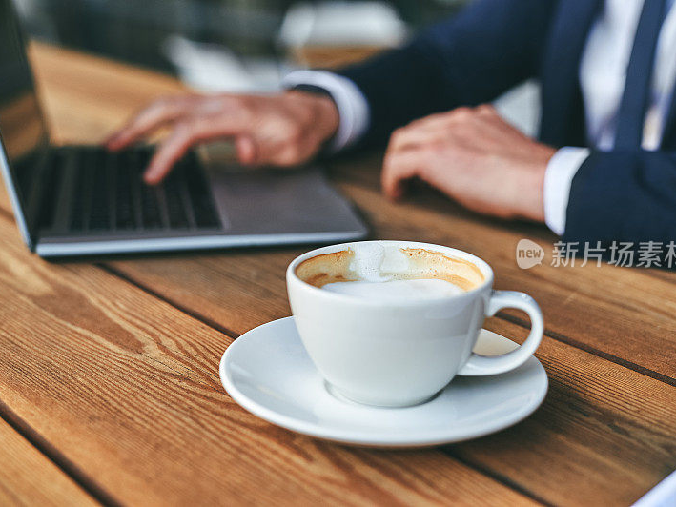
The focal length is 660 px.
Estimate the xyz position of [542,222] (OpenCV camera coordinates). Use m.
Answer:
(0.22, -0.03, 0.70)

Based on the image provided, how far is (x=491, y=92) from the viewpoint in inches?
44.9

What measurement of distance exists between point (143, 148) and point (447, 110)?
0.51 metres

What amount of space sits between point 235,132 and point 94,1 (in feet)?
12.6

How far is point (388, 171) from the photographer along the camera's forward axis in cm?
78

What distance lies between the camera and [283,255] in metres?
0.62

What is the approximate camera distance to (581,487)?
0.32m

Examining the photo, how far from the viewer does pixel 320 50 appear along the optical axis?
250 cm

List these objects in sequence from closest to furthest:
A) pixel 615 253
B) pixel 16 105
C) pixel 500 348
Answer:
pixel 500 348 → pixel 615 253 → pixel 16 105

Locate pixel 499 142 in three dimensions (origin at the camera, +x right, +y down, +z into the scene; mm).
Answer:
(183, -126, 746)

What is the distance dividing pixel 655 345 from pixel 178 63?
3.67 meters

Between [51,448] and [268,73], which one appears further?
[268,73]

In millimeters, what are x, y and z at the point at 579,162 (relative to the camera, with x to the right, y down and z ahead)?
(242, -92, 660)

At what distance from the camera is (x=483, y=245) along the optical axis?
666mm

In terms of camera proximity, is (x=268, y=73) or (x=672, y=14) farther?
(x=268, y=73)

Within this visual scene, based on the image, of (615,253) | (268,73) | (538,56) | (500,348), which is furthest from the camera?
(268,73)

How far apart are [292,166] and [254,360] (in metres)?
0.54

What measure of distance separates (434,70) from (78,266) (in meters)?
0.71

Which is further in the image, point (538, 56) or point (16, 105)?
point (538, 56)

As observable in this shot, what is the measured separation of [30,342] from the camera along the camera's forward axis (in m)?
0.46

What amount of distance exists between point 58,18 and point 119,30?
38 centimetres

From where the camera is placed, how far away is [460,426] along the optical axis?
32 cm

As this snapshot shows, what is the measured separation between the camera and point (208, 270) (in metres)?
0.59
